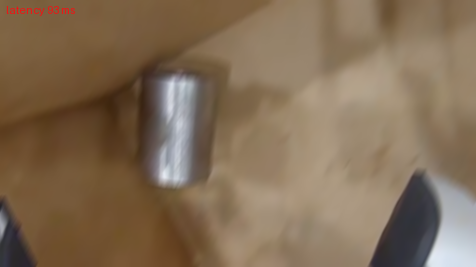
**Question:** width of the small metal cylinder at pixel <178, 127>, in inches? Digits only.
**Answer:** 1.5

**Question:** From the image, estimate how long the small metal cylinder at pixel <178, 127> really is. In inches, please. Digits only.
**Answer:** 2.2

